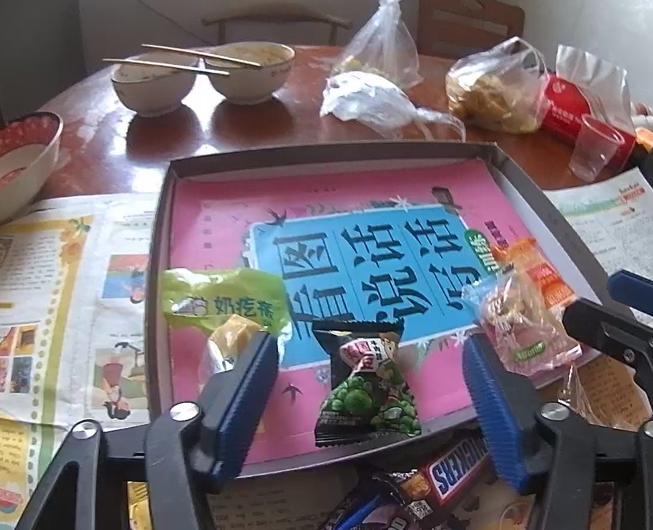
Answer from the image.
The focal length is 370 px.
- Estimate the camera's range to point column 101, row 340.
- Looks like 0.200 m.
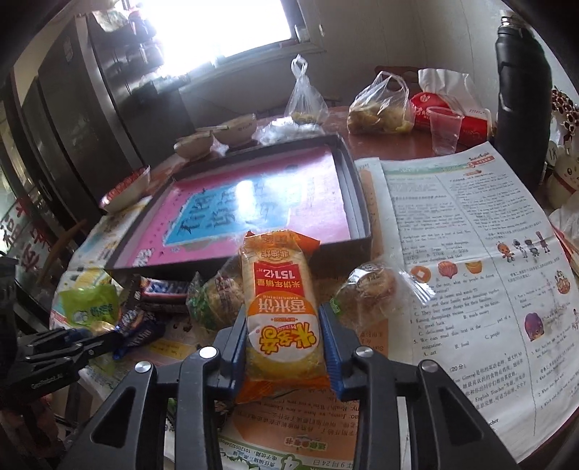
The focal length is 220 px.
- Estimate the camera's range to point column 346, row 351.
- Looks like 0.076 m.
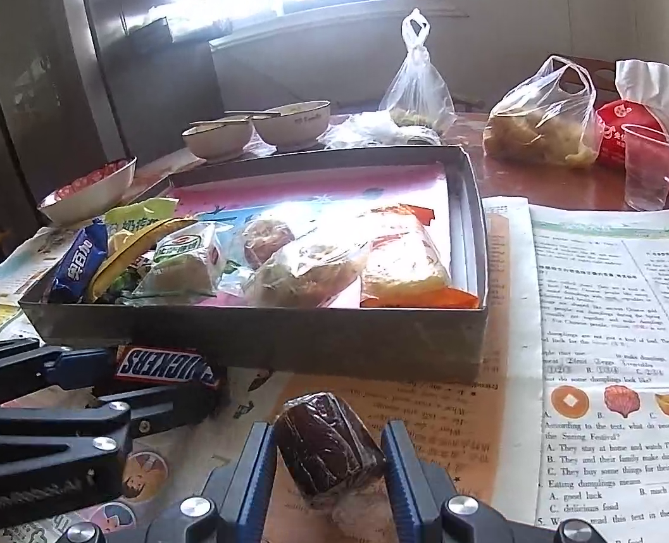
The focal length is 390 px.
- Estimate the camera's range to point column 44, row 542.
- Looks like 0.103 m.
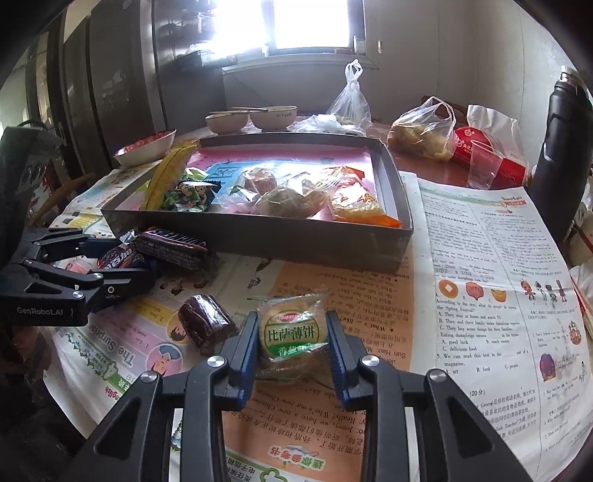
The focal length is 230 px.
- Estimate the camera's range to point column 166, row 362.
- Looks like 0.113 m.
